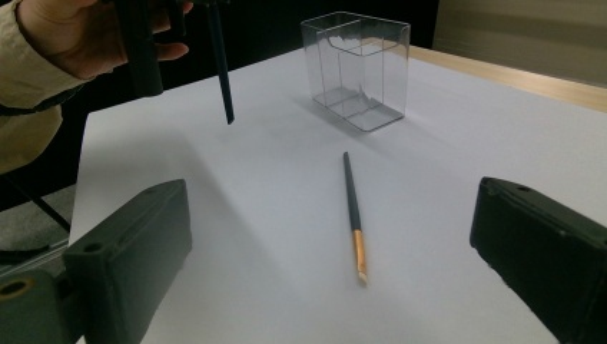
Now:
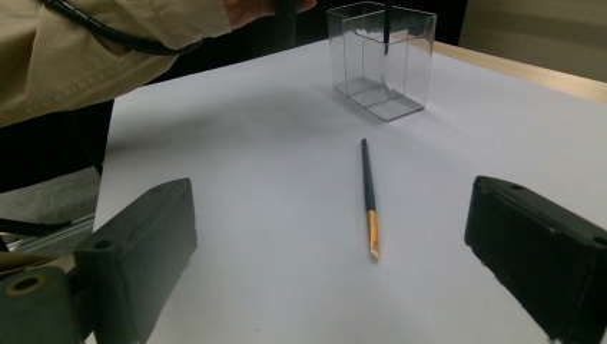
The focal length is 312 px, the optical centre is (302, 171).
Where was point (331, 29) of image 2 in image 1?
[306, 40]
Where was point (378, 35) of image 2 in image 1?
[354, 45]
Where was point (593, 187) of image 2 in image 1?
[574, 190]
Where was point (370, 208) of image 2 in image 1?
[355, 227]
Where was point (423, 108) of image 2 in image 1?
[402, 116]
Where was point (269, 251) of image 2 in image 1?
[253, 279]
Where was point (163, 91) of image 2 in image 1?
[138, 108]
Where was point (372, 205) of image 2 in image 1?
[357, 224]
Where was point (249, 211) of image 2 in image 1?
[231, 236]
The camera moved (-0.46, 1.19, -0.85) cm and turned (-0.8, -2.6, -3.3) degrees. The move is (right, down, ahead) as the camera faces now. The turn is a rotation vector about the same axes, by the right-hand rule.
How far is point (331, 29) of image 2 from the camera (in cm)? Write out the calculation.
Match in image 1: (306, 40)
Lens distortion: small
Without the rotation = (306, 40) rotated by (0.8, 2.6, 3.3) degrees = (328, 35)
Shift in y = 35 - 29 = 6 px, too small to triangulate
Estimated depth: about 37.9 cm
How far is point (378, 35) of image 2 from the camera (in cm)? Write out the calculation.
Match in image 1: (354, 45)
Lens distortion: small
Without the rotation = (354, 45) rotated by (0.8, 2.6, 3.3) degrees = (376, 42)
Shift in y = 42 - 35 = 7 px, too small to triangulate
Estimated depth: about 37.3 cm
